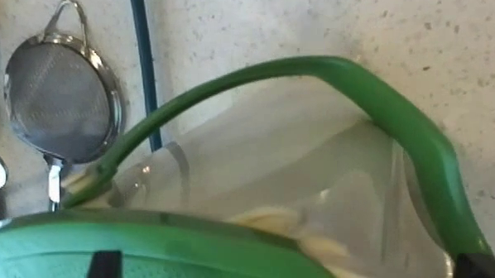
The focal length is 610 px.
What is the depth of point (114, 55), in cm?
43.6
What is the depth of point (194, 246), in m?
0.171
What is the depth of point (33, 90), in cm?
45.3
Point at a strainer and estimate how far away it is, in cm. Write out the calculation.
Pixel: (60, 81)
Opposite edges: (11, 127), (114, 78)
Size in the image = sqrt((114 - 11)^2 + (127 - 78)^2) = 114 px
Actual size: about 8.9 cm
Depth = focal length * actual size / size in the image = 610 * 8.9 / 114 = 47.6 cm
